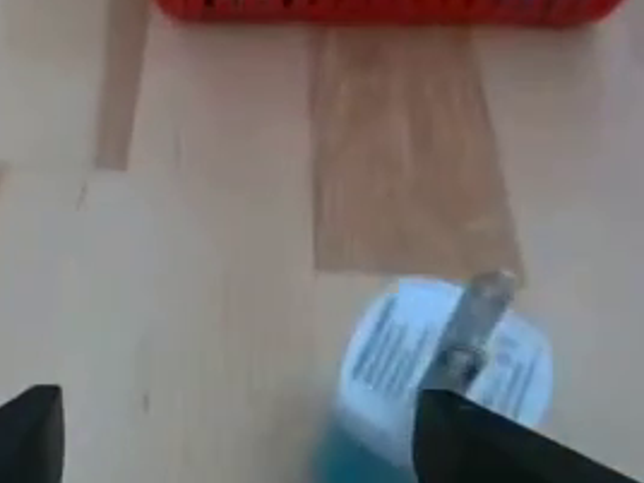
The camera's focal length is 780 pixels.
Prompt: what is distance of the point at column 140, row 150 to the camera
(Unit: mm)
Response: 188 millimetres.

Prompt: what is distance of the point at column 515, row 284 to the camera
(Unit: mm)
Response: 179 millimetres.

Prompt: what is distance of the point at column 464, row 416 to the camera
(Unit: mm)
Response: 99 millimetres.

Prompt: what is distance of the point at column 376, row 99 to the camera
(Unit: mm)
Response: 211 millimetres.

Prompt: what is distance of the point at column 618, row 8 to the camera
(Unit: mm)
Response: 249 millimetres.

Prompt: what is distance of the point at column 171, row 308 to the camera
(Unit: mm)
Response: 162 millimetres.

